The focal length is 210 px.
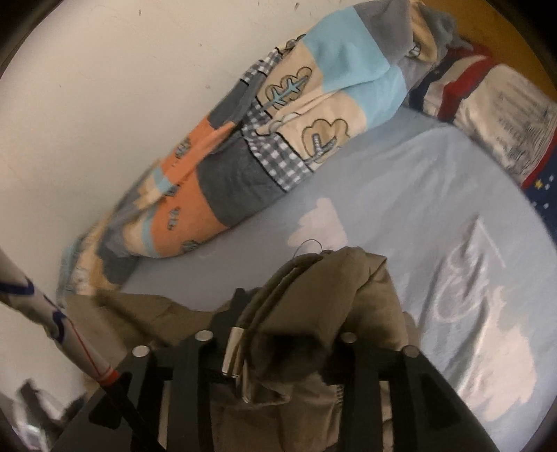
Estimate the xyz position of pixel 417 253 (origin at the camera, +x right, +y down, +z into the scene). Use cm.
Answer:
(16.1, 1.5, 20.4)

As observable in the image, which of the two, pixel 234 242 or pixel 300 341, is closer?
pixel 300 341

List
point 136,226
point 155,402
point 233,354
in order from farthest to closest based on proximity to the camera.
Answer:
point 136,226, point 233,354, point 155,402

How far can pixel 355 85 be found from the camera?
0.252 metres

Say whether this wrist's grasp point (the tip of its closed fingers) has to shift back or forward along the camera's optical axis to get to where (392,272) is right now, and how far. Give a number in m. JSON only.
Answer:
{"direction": "forward", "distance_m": 0.082}

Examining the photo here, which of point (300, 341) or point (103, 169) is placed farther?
point (103, 169)

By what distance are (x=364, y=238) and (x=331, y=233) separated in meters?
0.049

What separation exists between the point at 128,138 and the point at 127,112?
11.2cm

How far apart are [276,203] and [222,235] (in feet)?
0.384

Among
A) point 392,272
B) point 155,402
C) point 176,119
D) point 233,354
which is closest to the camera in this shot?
point 155,402

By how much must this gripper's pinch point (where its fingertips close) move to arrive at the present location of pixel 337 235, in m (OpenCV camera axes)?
(0.083, -0.044, 0.151)

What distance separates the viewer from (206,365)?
0.205 ft

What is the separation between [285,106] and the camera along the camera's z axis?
1.032 ft

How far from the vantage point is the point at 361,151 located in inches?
13.04

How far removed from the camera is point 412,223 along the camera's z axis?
0.226 metres

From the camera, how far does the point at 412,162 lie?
0.270 meters

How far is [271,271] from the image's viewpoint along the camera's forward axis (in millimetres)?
300

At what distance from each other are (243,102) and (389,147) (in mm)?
299

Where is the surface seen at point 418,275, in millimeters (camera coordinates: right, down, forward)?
(154, 38, 191)

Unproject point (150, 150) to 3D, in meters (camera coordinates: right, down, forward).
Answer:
(-0.504, -0.365, 0.705)

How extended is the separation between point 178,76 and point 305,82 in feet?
1.747

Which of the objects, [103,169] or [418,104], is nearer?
[418,104]

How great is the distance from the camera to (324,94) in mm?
274

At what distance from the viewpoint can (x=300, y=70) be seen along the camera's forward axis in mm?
297

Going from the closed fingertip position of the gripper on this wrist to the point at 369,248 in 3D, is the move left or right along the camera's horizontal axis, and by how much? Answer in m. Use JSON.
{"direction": "right", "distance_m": 0.114}

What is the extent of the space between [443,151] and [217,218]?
16.10 inches

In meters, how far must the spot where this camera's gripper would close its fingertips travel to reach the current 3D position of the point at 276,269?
0.168
